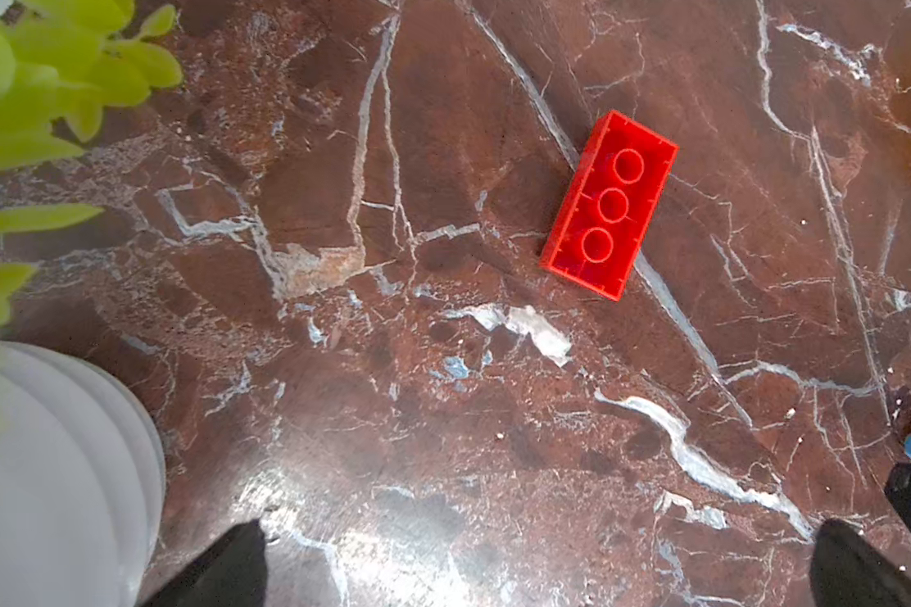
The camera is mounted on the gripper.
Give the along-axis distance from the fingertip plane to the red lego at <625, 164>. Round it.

15 cm.

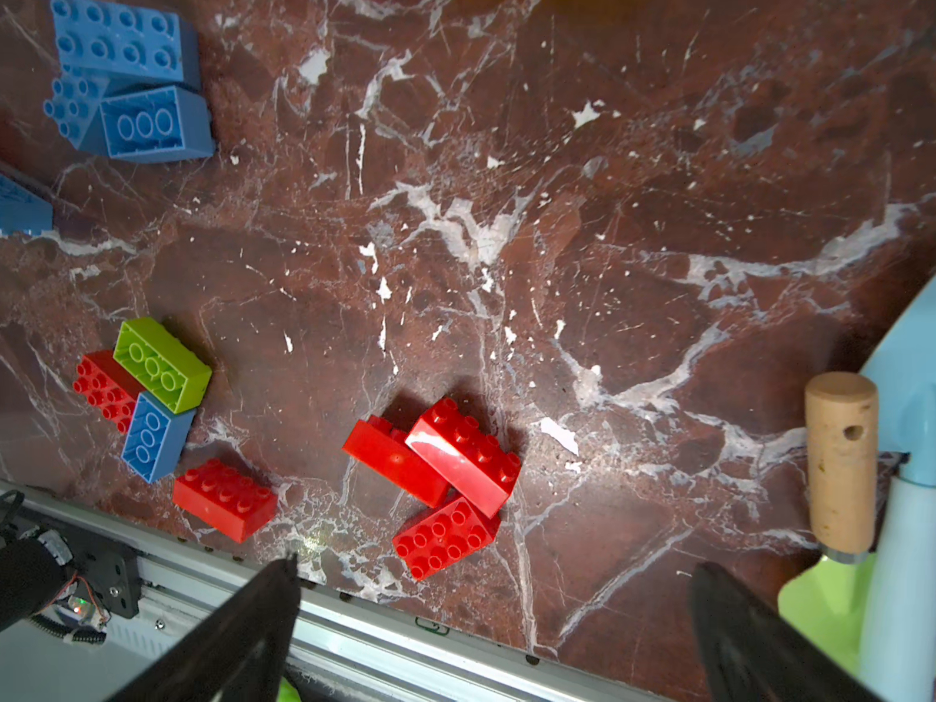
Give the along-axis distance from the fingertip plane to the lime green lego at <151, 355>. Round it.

20 cm.

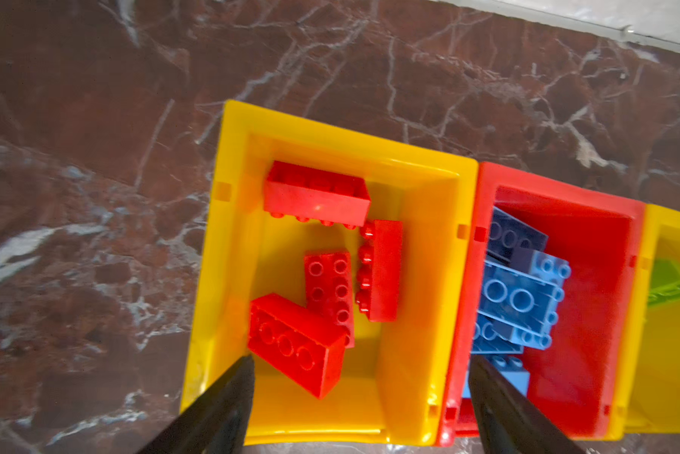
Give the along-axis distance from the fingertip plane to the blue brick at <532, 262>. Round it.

9 cm.

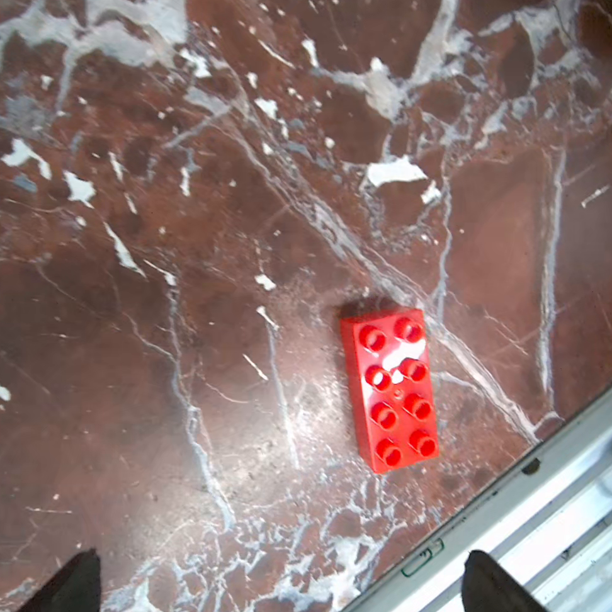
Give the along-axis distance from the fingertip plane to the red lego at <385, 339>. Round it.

9 cm.

